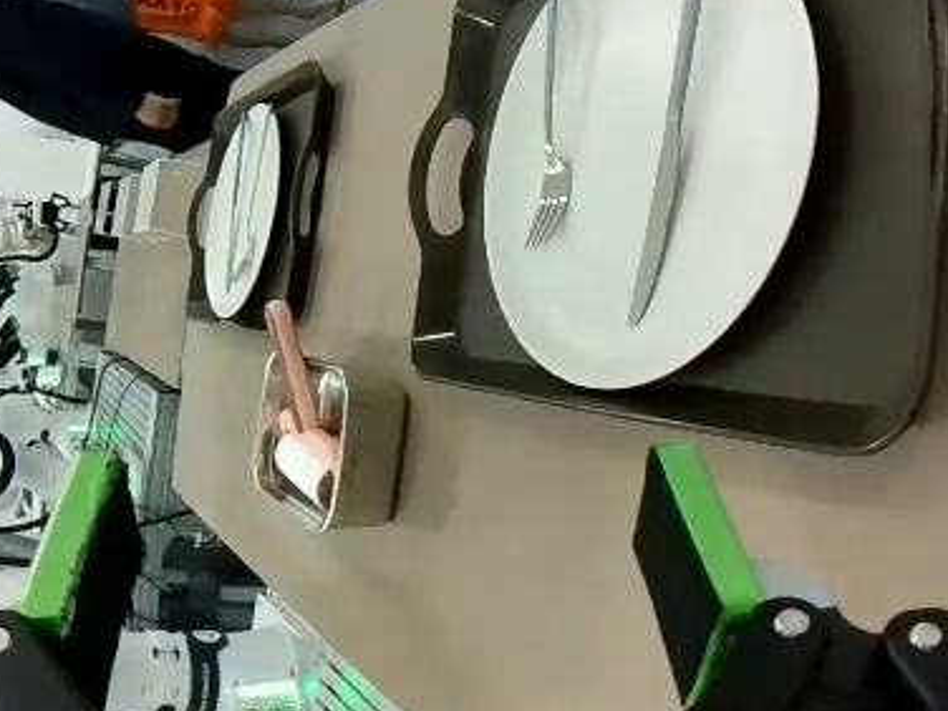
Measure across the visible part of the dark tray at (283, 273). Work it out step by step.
True size ≈ 28.4 cm
Opposite edges: (238, 323), (273, 81)
Size in the image = √((273 − 238)² + (323 − 81)²) = 245 px
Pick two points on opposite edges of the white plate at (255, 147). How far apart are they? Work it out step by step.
True size ≈ 25.5 cm
Opposite edges: (225, 317), (260, 105)
Size in the image = √((260 − 225)² + (317 − 105)²) = 215 px
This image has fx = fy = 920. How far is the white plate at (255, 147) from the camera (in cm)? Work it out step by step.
Depth = focal length × true size ÷ size in the image = 920 × 25.5 ÷ 215 = 109.1 cm
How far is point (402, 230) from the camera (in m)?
0.742
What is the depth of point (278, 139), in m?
0.994
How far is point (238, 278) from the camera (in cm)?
106.5
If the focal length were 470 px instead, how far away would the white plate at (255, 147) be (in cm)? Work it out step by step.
Depth = focal length × true size ÷ size in the image = 470 × 25.5 ÷ 215 = 55.7 cm
